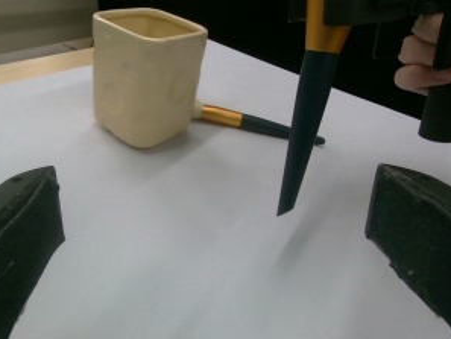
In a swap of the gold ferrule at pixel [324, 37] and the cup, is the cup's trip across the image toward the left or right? right
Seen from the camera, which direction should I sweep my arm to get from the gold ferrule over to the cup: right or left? left
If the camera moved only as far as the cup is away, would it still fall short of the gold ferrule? no
